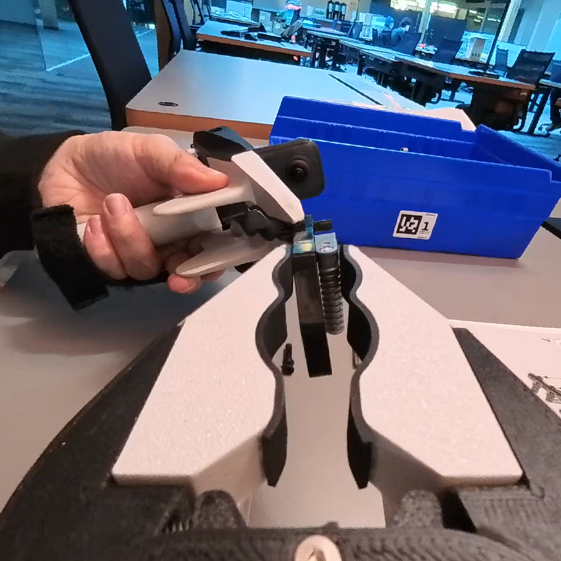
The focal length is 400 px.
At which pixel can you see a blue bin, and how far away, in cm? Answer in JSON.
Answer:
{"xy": [408, 179], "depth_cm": 36.0}

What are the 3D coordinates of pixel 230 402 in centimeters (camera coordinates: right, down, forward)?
(-0.9, 2.3, 7.6)

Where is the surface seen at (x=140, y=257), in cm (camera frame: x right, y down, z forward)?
(-7.7, -1.3, 23.2)

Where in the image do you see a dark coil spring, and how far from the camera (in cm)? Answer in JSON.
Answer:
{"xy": [331, 295], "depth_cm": 13.7}

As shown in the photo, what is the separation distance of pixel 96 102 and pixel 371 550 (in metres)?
4.326

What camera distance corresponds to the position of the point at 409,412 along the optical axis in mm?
71

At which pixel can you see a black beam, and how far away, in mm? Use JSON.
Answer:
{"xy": [313, 323], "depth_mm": 129}

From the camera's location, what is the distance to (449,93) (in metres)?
4.447

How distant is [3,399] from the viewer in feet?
0.718

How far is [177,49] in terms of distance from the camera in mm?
3230

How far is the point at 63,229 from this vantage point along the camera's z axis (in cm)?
22.6

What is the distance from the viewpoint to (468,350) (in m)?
0.084

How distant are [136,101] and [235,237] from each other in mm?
625

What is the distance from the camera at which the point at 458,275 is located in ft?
1.245

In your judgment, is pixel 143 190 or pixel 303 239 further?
pixel 143 190

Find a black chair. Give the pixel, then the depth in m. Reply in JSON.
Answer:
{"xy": [94, 25], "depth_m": 1.044}

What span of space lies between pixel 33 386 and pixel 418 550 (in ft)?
0.767

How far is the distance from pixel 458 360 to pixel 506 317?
0.956ft

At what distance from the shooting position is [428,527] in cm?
5.4
